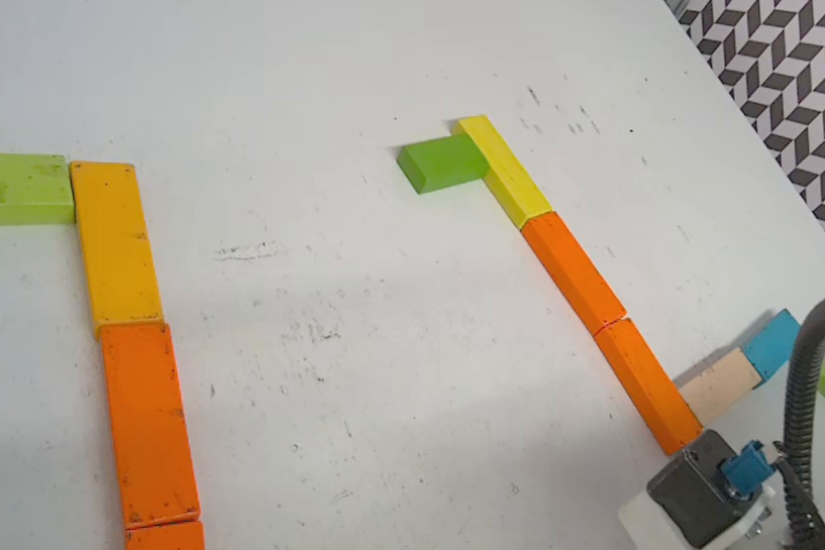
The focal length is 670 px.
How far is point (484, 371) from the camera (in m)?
0.408
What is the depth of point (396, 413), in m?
0.366
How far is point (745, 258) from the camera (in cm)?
62.2
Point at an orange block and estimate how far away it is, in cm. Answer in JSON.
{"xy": [544, 233], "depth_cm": 47.5}
